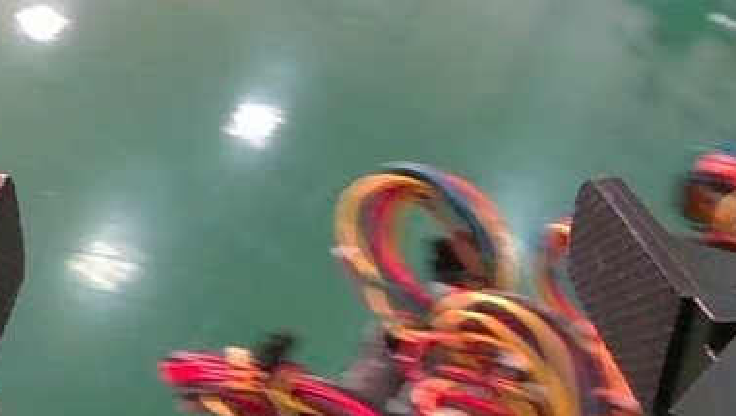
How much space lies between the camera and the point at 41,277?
1600 mm

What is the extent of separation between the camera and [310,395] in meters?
0.351

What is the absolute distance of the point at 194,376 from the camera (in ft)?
1.220

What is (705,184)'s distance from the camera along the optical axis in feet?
1.414
